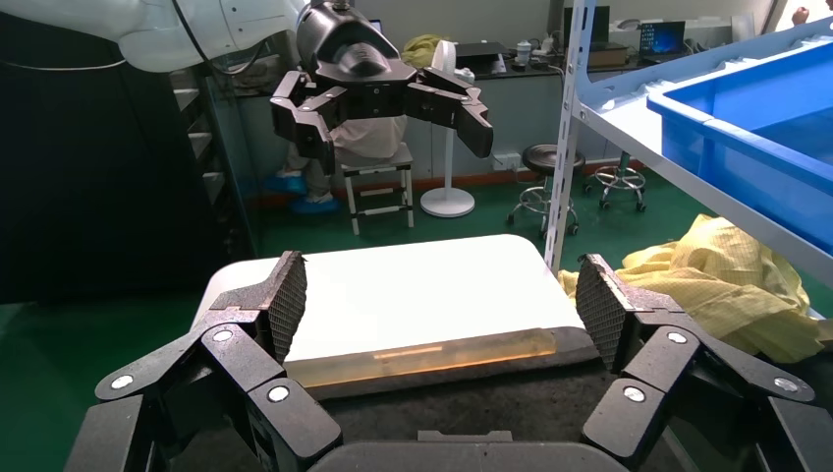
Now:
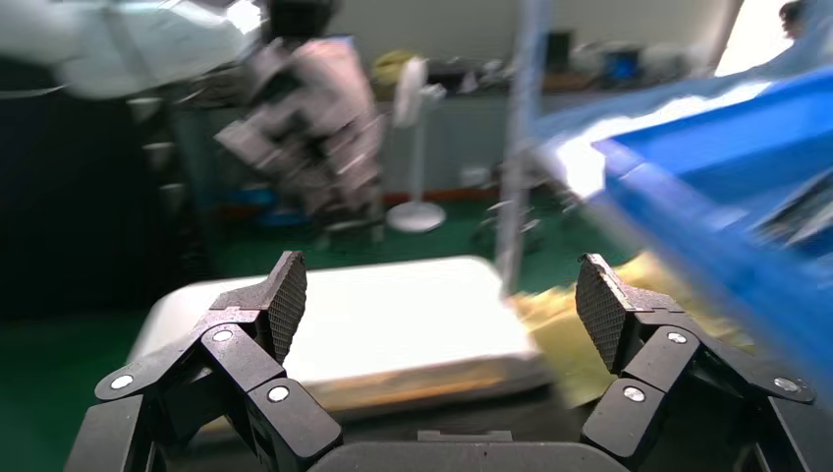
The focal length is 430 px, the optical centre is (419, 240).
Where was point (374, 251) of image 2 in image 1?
[406, 233]
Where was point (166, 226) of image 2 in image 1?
[206, 213]
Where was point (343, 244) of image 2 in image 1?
[375, 227]
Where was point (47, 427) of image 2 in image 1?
hidden
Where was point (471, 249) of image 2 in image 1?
[506, 229]
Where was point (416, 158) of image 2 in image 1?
[448, 143]
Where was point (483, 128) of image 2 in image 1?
[516, 110]
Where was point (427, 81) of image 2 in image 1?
[456, 64]
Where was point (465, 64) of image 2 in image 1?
[495, 46]
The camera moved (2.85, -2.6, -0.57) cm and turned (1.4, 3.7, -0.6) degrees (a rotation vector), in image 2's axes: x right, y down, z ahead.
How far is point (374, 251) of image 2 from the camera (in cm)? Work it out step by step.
In image 1: (406, 233)
Lens distortion: small
Without the rotation = (406, 233) rotated by (-1.4, -3.7, 0.6) degrees = (378, 243)
Shift in y = 243 − 251 = -8 px, too small to triangulate
Estimated depth ≈ 254.3 cm
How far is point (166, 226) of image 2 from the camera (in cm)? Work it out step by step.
In image 1: (206, 213)
Lens distortion: small
Without the rotation = (206, 213) rotated by (-1.4, -3.7, 0.6) degrees = (171, 220)
Shift in y = 220 − 226 = -6 px, too small to triangulate
Estimated depth ≈ 184.7 cm
